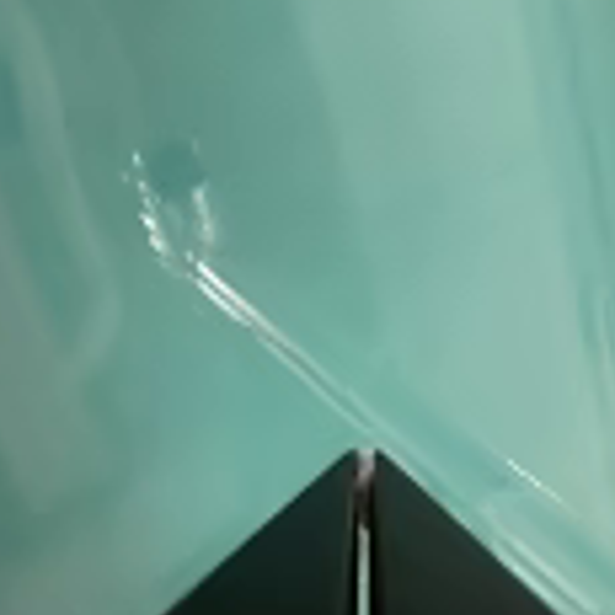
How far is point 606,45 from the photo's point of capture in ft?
1.021

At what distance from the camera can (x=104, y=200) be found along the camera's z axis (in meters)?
0.274

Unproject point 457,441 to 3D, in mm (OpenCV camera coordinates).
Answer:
(39, 35, 334)

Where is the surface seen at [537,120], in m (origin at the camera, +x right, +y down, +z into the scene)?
(0.056, -0.046, 0.310)

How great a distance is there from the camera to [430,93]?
29.7cm

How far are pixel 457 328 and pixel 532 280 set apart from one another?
0.023m

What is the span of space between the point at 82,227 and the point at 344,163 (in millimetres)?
61

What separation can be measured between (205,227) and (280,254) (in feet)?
0.065

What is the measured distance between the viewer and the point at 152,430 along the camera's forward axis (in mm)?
298

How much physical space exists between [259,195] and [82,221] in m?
0.040

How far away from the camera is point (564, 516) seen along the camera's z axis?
14.12 inches

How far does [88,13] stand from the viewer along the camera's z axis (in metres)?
0.259

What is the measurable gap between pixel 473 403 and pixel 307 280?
0.062 m

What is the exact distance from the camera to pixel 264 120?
0.283 m

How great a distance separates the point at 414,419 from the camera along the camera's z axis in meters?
0.327

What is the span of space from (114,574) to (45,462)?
36 millimetres

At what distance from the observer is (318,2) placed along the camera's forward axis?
278 mm

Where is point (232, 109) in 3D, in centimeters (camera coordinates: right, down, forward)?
(-1.6, -4.3, 27.9)
